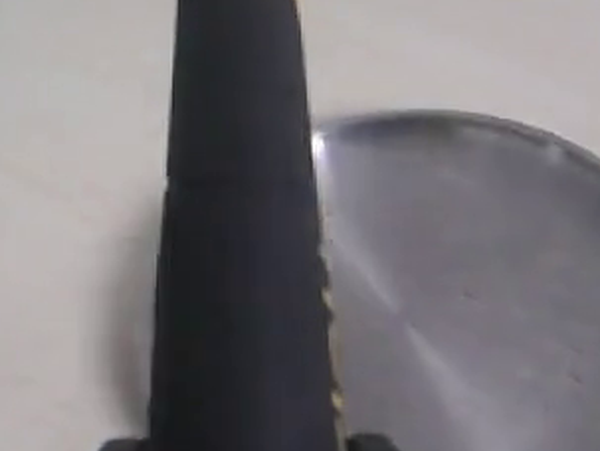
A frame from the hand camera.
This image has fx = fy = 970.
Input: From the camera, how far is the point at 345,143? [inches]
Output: 17.1 in
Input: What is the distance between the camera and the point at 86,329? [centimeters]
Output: 39.9 cm
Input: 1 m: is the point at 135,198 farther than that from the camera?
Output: no
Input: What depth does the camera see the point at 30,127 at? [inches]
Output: 19.2 in
